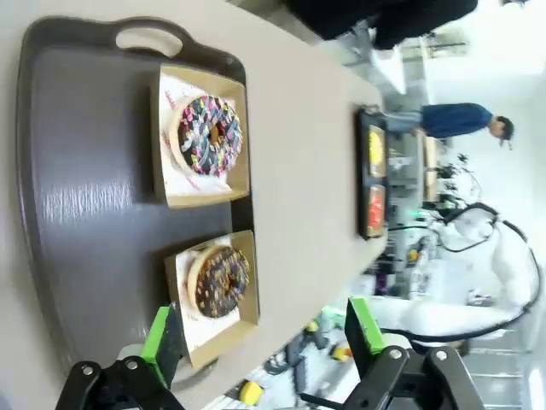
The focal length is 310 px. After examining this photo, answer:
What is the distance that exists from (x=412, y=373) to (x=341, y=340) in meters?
1.140

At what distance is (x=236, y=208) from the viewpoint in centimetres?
41.3

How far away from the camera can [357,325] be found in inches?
4.80

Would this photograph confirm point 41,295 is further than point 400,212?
No

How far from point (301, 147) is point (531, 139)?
423.4cm

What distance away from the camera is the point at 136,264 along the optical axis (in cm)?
29.5

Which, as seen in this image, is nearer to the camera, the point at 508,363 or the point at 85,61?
the point at 85,61

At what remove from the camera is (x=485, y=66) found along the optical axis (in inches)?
115.94

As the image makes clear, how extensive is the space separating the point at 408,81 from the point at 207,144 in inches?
144.25

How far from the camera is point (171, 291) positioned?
0.320 m

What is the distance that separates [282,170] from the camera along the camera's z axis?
519 millimetres

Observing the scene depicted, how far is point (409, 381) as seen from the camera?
90mm

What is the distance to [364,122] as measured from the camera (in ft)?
2.581

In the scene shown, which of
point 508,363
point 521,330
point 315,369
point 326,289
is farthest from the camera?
point 521,330

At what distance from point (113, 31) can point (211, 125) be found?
0.484 feet

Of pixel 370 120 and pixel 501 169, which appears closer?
pixel 370 120

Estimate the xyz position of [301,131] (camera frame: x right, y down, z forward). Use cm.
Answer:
(5.5, -14.5, 56.7)

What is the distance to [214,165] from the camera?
1.109ft

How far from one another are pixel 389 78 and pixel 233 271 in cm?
123.0

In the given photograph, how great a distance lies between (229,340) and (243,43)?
0.426m

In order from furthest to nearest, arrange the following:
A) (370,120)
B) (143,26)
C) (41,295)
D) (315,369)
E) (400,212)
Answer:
(400,212)
(315,369)
(370,120)
(143,26)
(41,295)

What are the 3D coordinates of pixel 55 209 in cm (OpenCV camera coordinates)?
(-19.0, 0.1, 22.4)

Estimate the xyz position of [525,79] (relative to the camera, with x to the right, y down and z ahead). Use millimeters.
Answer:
(3184, -1636, 2681)
